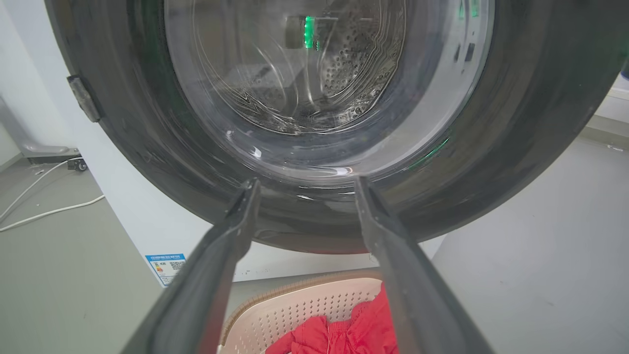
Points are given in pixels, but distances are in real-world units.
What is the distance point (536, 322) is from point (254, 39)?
2.514 ft

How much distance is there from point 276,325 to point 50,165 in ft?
3.648

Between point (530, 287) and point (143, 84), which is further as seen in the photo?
point (530, 287)

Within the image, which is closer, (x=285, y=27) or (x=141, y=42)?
(x=141, y=42)

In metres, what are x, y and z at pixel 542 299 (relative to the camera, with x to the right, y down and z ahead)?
(0.532, 0.301, 0.527)

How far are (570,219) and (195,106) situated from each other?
43.10 inches

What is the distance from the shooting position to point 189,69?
0.281 m

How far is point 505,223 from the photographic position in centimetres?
71.6

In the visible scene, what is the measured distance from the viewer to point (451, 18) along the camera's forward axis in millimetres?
285

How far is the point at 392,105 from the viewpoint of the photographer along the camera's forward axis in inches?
14.11

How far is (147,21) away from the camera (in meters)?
0.227

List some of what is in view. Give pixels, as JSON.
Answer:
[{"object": "door", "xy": [540, 123]}]

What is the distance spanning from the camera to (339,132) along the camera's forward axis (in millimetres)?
379

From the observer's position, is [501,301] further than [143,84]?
Yes

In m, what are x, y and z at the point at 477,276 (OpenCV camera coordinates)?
(0.404, 0.261, 0.578)

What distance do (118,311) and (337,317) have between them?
45.9 cm

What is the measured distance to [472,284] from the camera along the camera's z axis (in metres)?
0.561

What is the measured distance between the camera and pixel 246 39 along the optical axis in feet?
0.975
